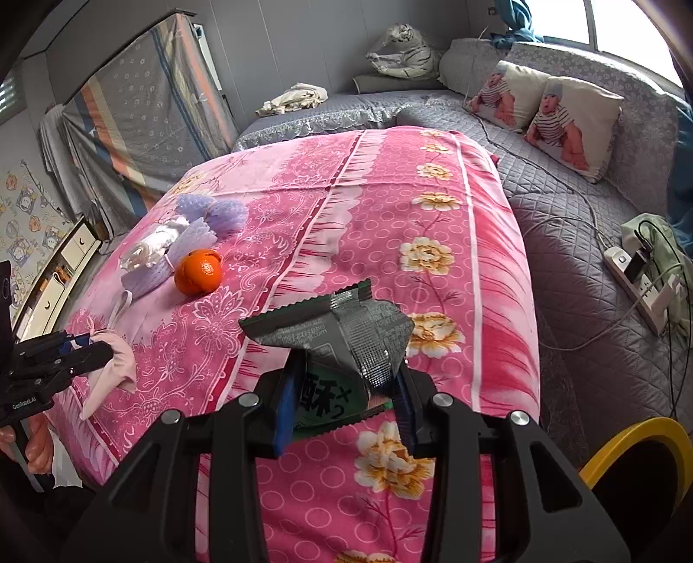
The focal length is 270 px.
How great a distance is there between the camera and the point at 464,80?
131.1cm

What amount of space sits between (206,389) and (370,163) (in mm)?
371

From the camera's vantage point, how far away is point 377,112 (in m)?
1.236

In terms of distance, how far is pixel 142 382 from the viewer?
0.197 metres

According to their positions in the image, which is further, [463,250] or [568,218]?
[568,218]

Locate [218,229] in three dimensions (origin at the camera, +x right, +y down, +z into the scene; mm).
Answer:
(-175, -71, 329)

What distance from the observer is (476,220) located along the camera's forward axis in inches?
10.36

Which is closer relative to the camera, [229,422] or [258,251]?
[229,422]

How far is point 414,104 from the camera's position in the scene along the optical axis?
1223mm

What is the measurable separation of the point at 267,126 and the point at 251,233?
132.6 centimetres

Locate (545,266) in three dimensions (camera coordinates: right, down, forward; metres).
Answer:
(0.386, -0.029, 0.411)

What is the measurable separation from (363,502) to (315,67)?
2514 millimetres

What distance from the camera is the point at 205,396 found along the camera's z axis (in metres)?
0.182

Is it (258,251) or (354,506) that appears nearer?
(354,506)

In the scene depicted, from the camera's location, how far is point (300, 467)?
135mm

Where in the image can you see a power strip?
[641, 284]

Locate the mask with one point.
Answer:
(115, 368)

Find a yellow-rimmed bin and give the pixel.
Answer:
(641,472)

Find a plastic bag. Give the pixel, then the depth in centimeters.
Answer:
(403,56), 148.7 centimeters

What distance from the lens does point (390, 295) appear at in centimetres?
21.6

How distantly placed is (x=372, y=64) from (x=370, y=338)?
2.270 m
